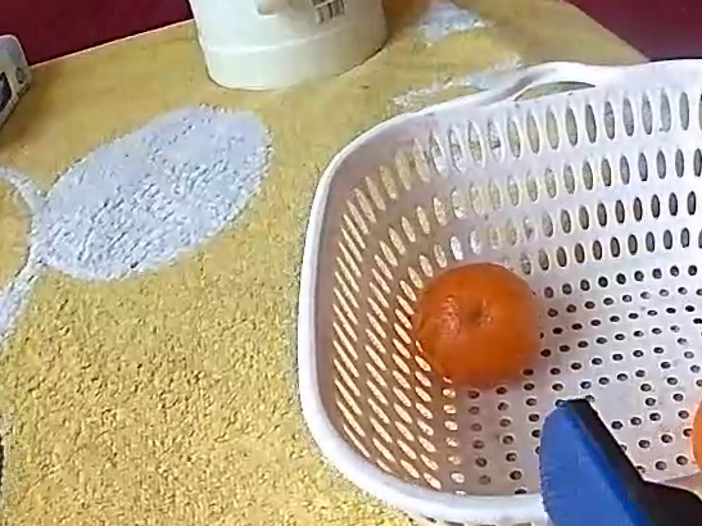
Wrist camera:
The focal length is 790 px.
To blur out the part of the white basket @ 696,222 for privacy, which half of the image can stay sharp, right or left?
Left
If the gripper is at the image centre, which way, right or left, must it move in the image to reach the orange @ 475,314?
Right
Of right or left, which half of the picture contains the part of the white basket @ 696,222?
Right
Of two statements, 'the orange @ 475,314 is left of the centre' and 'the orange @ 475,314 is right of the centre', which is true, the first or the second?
The second
